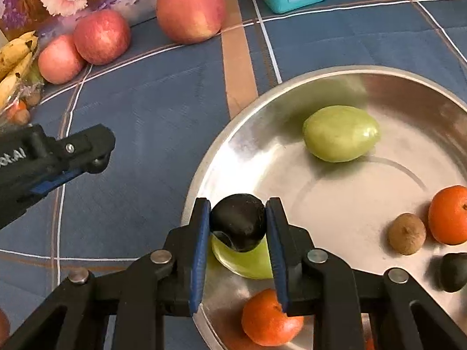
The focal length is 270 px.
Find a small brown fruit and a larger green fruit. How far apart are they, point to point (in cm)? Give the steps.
Small brown fruit: at (407, 233), depth ≈ 12.9 cm
Larger green fruit: at (341, 133), depth ≈ 16.0 cm
Gap in the image plane ≈ 6.9 cm
Depth gap = 16.0 - 12.9 = 3.1 cm
Straight-line distance = sqrt(gap in the image plane^2 + depth gap^2) = sqrt(6.9^2 + 3.1^2) = 7.6 cm
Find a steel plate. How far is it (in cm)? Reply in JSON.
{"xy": [404, 80], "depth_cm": 16.7}
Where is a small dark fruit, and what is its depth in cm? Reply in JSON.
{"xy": [237, 222], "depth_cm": 11.1}
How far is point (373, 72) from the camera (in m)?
0.175
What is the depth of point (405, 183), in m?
0.162
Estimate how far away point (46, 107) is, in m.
0.311
